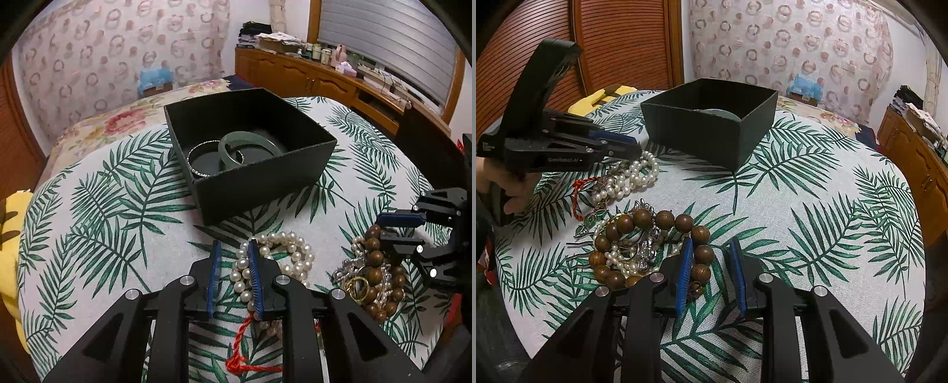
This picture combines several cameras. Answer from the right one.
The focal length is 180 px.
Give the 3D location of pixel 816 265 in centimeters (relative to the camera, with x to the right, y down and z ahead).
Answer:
(8.1, 5.1, 11.5)

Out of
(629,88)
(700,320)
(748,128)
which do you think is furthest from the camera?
(629,88)

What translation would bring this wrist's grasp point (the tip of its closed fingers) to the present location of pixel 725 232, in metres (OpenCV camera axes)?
(0.010, -0.011, 0.009)

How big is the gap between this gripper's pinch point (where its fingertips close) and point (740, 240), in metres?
0.02

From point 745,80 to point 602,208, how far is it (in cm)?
218.3

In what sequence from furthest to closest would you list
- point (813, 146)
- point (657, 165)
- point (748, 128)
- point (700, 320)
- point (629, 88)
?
point (629, 88)
point (813, 146)
point (657, 165)
point (748, 128)
point (700, 320)

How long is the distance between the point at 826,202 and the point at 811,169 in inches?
1.86

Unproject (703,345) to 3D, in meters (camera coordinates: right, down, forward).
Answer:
(-0.005, 0.090, 0.085)

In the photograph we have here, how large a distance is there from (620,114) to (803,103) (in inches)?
49.74

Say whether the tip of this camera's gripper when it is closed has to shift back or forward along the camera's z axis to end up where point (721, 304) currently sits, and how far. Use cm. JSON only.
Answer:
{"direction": "back", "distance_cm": 2.6}

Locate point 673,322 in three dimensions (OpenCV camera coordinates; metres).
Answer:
(-0.024, 0.079, 0.095)

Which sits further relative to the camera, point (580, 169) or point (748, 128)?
point (748, 128)

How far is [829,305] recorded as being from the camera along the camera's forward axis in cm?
5.3

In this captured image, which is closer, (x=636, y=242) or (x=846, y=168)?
(x=636, y=242)

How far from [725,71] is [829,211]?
2.23 m

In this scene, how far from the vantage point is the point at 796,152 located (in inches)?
8.00

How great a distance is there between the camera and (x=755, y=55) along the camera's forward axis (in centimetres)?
148.7

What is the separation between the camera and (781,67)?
1.47 m

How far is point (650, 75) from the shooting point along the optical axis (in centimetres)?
99.1

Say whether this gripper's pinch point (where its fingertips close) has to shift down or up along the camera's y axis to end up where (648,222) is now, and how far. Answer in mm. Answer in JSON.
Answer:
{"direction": "up", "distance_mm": 21}

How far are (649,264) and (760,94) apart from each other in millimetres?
241

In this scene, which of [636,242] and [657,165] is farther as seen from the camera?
[657,165]

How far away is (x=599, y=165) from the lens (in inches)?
7.88

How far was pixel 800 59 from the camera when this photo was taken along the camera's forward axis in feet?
4.24

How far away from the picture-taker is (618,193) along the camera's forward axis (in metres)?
0.16

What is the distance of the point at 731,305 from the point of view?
4.04 inches

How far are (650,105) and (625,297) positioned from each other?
0.604 ft
